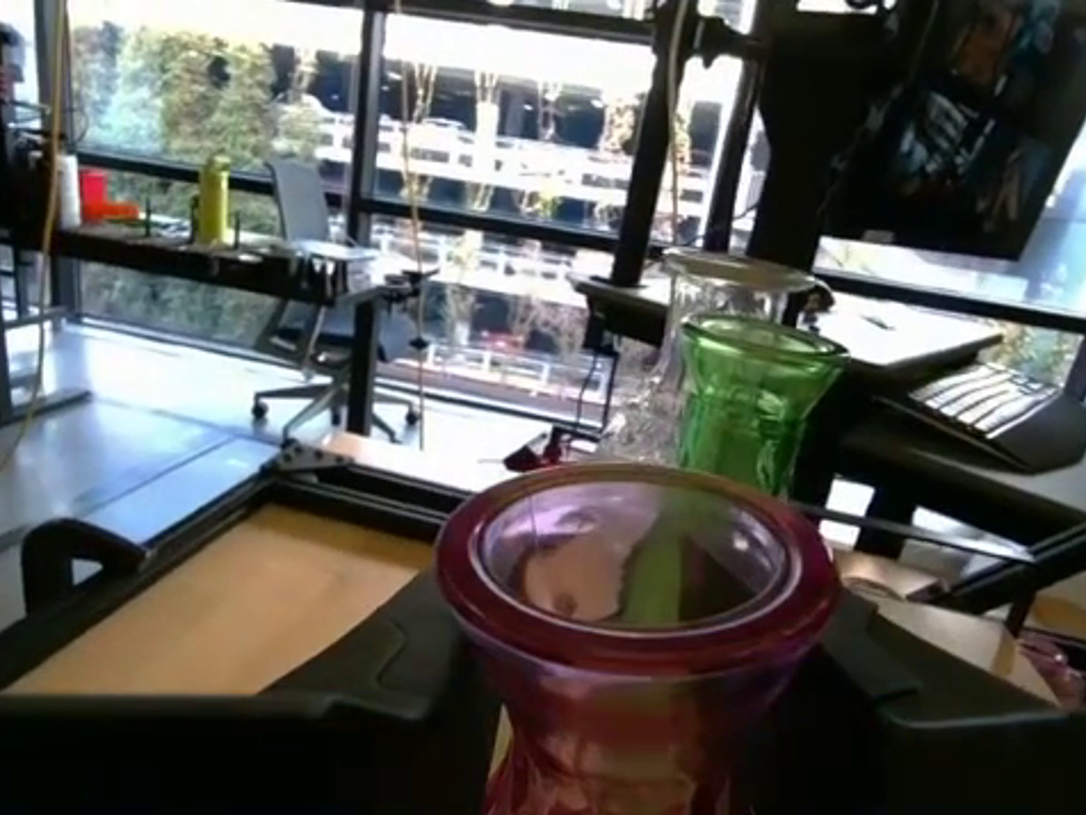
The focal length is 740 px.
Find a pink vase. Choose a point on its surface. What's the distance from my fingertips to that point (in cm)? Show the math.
Where the fingertips would meet: pixel (597, 547), depth ≈ 11.0 cm
Pink vase: pixel (642, 581), depth ≈ 9.2 cm
Forward = object depth - fingertip depth = 9.2 - 11.0 = -1.8 cm
Right of the fingertips ≈ 0.4 cm
Down from the fingertips ≈ 0.1 cm
Straight-line distance = sqrt(forward^2 + right^2 + down^2) = sqrt((-1.8)^2 + 0.4^2 + 0.1^2) = 1.8 cm
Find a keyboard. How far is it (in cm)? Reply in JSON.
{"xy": [991, 407], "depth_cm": 90.6}
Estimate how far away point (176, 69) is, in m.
3.277
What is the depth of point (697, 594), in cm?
9.0
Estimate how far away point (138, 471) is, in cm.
242.3
